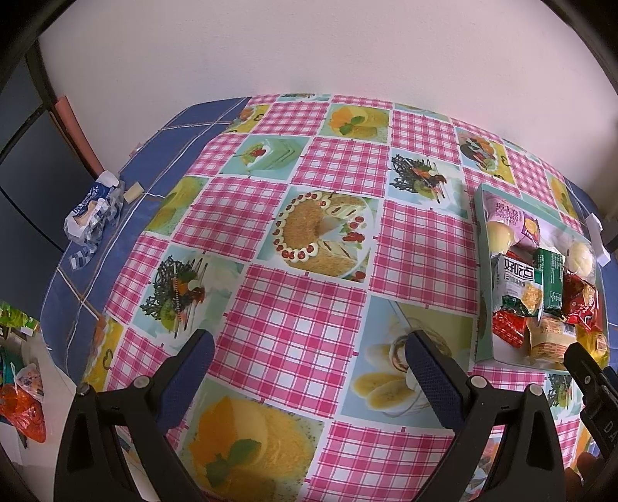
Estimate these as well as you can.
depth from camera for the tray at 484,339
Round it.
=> The tray at 484,339 sits about 0.16 metres away.
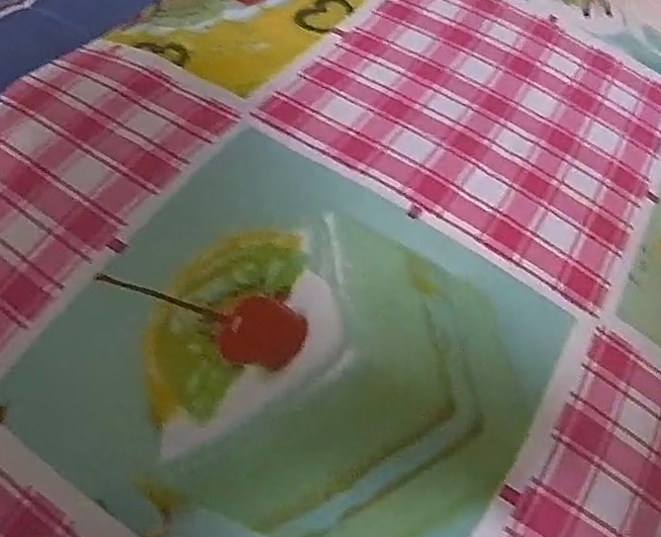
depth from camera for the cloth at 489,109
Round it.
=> The cloth at 489,109 sits about 0.20 metres away.
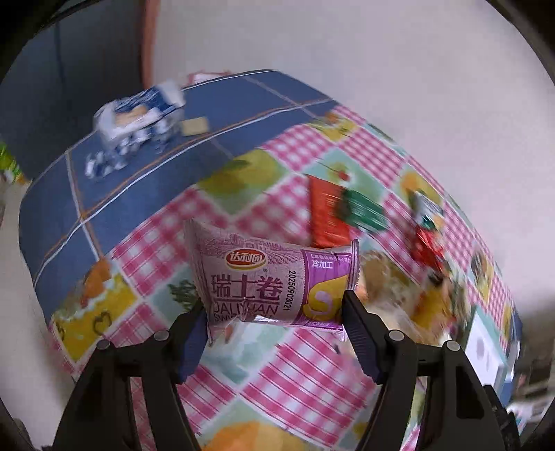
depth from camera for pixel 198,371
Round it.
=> Pixel 198,371 sits about 0.15 metres away.
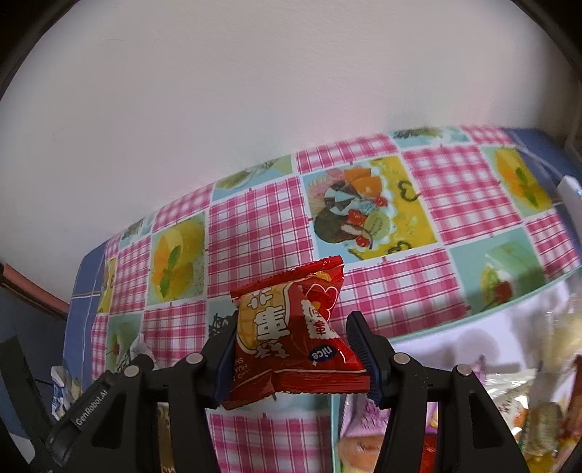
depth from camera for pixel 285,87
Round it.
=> Pixel 285,87 sits about 0.19 metres away.
